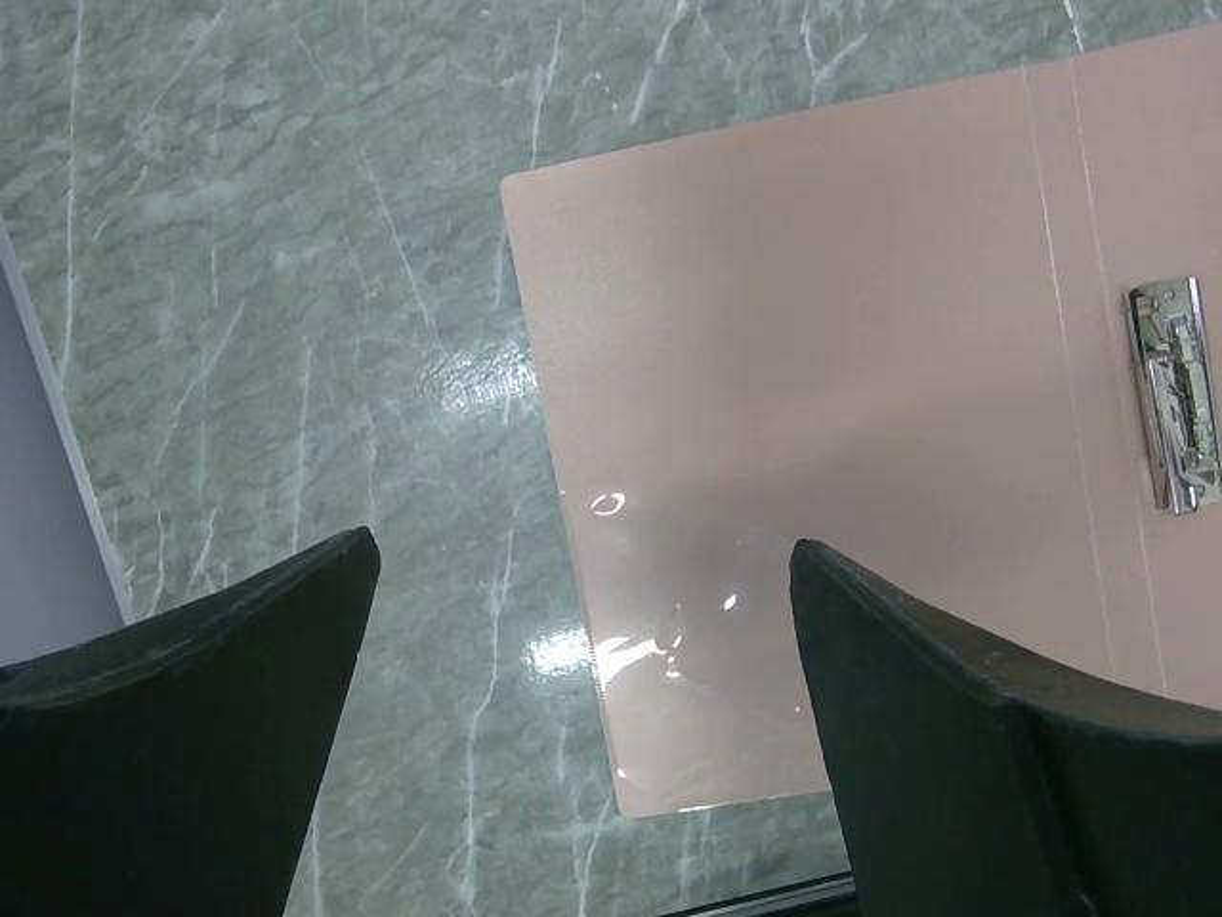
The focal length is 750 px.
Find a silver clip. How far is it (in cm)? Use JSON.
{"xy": [1165, 310], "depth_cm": 32.3}
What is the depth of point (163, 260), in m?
0.361
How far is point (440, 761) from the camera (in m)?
0.366
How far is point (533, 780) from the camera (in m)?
0.362
